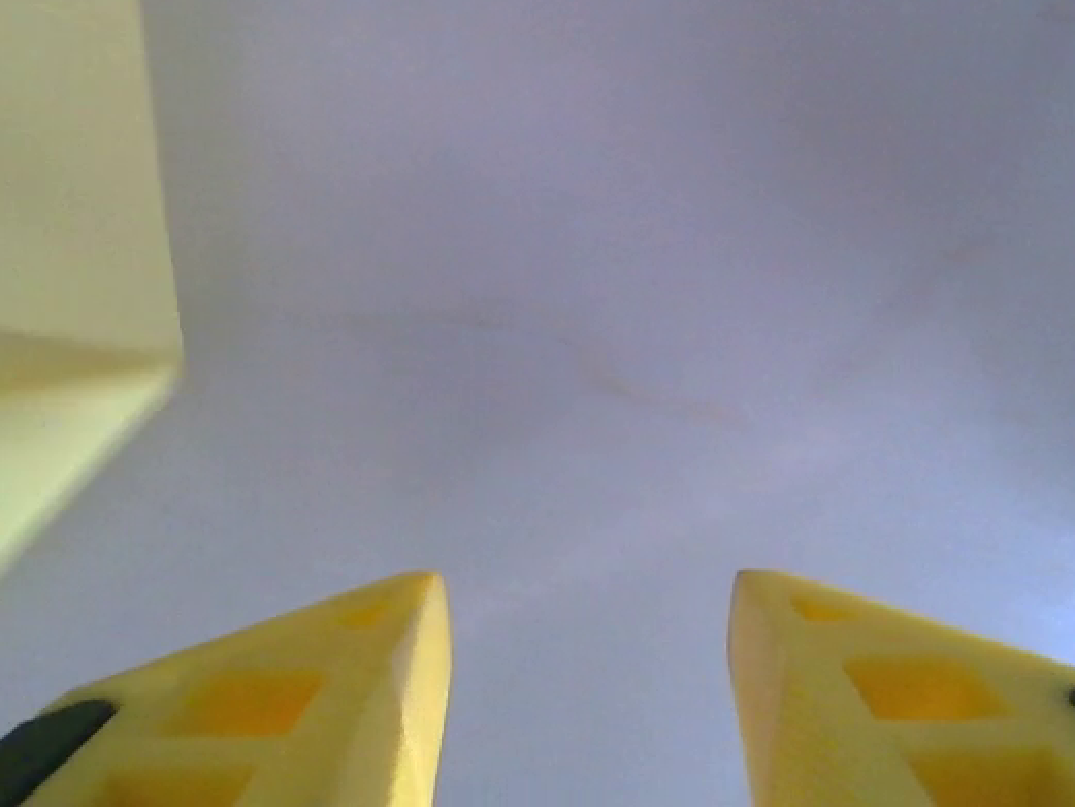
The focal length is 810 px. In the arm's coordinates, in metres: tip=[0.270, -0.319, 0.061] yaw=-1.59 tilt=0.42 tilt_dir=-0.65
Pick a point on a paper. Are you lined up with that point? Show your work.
Paper: pixel (27, 85)
Where the gripper would land: (518, 489)
Offset right in the picture: about -0.068 m
Offset up in the picture: about 0.066 m
Picture right, in the arm's axes = (cos(yaw), sin(yaw)) = (cos(-1.59), sin(-1.59)) = (-0.019, -1.000)
Picture up, in the arm's axes = (-sin(yaw), cos(yaw)) = (1.000, -0.019)
Move = offset right * picture right + offset up * picture up = -0.068 * (-0.019, -1.000) + 0.066 * (1.000, -0.019) = (0.067, 0.067) m
New position = tip + move = (0.270, -0.319) + (0.067, 0.067) = (0.337, -0.252) m
Length of the move = sqrt(0.067^2 + 0.067^2) = 0.095 m
Lined up (within 0.02 m)? 0.095 >= 0.02, so no
